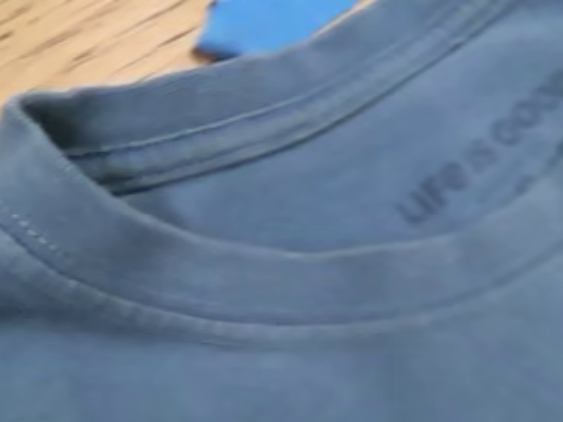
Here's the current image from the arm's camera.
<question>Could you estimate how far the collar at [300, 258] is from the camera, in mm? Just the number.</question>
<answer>134</answer>
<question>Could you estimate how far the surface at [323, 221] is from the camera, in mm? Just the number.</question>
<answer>138</answer>
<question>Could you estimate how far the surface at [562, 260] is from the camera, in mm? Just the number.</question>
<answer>140</answer>
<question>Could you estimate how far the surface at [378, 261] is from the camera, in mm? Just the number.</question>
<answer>136</answer>
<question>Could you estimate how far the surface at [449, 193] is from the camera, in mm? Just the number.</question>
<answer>145</answer>
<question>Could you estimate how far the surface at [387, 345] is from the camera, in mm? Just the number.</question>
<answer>129</answer>
